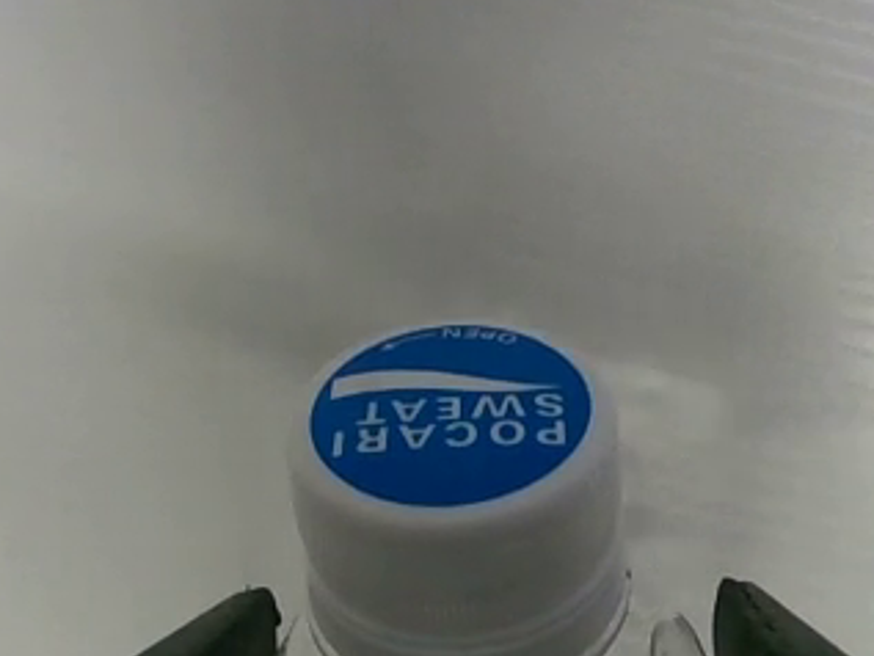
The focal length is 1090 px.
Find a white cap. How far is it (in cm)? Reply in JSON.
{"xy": [453, 445], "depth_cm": 11.0}
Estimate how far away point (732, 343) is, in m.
0.159
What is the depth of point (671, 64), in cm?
13.7
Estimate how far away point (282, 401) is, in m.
0.175
